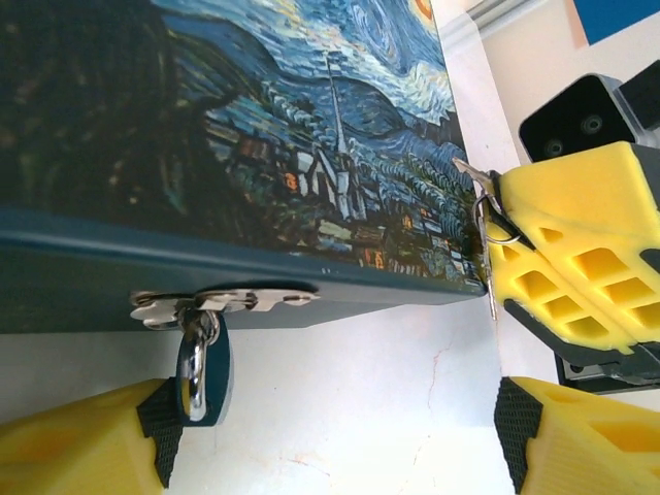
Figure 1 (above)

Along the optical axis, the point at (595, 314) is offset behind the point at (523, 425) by 3.9cm.
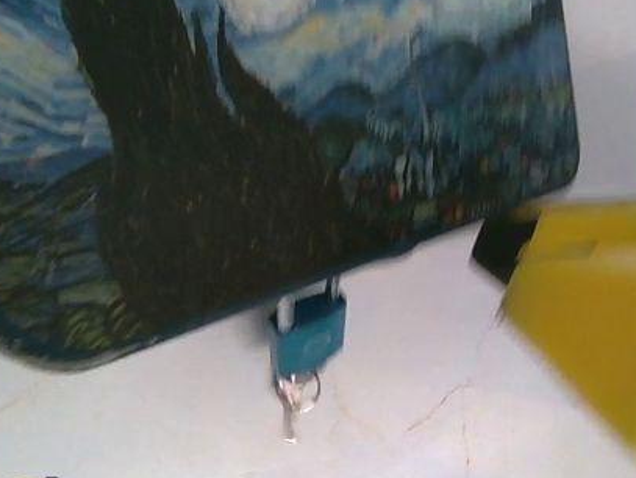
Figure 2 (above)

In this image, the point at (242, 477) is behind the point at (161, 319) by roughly 9.3cm.
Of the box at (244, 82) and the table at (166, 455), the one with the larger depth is the table.
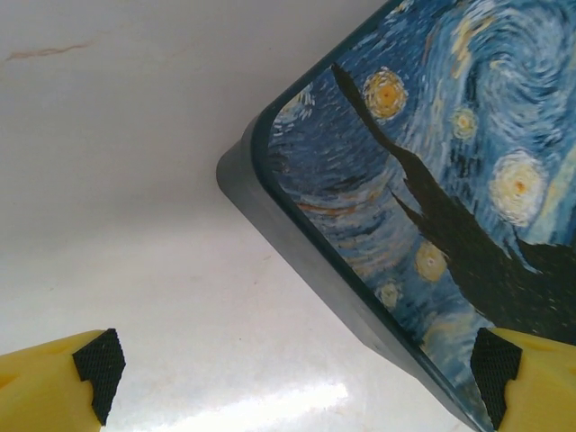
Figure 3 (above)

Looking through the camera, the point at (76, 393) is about 7.7cm away.
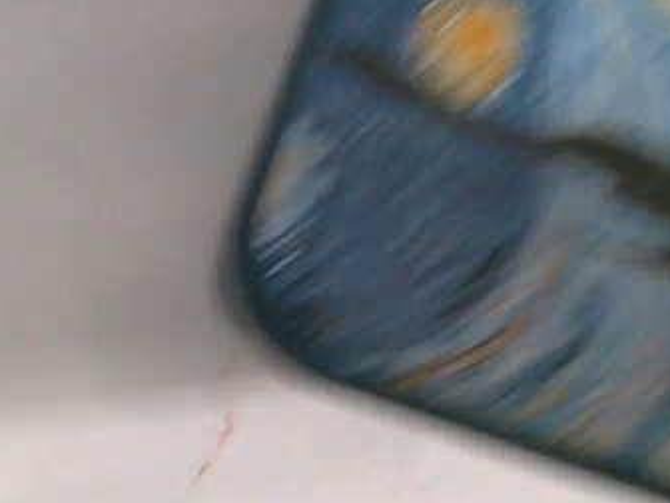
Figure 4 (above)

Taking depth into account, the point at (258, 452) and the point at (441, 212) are 6.0cm apart.
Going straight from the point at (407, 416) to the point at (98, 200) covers 7.4cm.
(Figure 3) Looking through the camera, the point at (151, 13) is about 14.2cm away.
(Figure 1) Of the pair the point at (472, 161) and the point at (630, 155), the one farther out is the point at (472, 161).
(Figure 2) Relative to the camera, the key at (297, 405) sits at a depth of 21.2cm.
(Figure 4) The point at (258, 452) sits 15.2cm from the camera.
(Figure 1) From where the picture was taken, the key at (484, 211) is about 11.6cm away.
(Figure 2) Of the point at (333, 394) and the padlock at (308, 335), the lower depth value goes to the padlock at (308, 335).
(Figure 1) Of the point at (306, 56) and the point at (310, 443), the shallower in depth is the point at (306, 56).
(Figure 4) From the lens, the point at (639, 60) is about 17.3cm away.
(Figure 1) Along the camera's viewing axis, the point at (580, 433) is 6.4cm out.
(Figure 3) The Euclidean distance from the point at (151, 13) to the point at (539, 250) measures 16.9cm.
